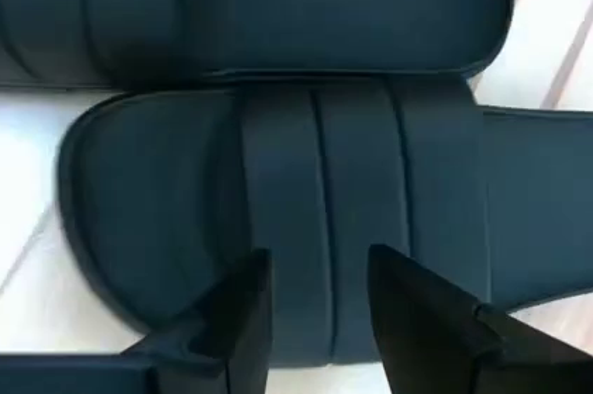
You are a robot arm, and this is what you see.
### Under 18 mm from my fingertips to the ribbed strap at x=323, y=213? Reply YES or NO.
NO

